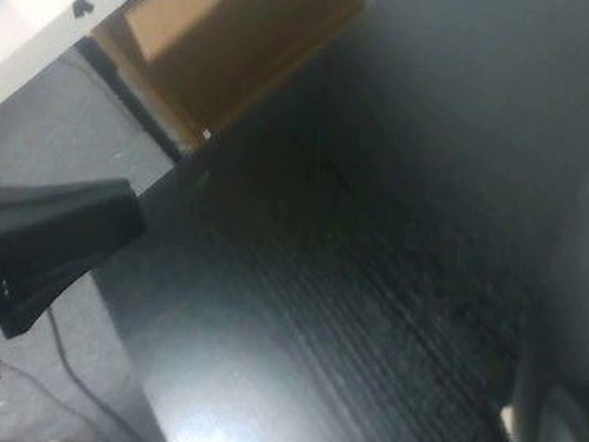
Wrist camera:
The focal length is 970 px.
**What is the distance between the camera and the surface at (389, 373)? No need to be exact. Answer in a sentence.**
The camera's distance to the surface at (389, 373) comes out to 0.49 m.

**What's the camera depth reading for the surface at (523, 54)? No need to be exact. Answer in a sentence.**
The z-distance from the camera to the surface at (523, 54) is 0.63 m.

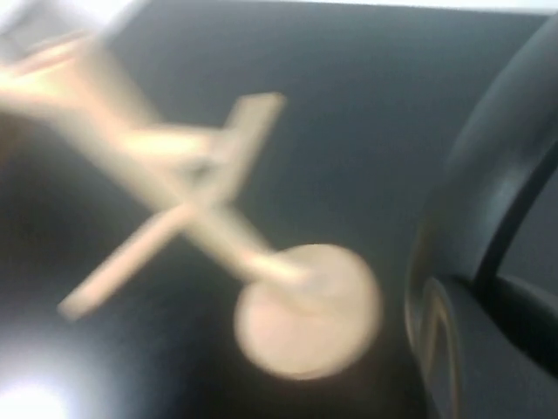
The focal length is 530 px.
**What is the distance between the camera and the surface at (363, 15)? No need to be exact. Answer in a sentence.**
The camera's distance to the surface at (363, 15) comes out to 0.63 m.

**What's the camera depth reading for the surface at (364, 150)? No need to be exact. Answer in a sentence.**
The z-distance from the camera to the surface at (364, 150) is 0.51 m.

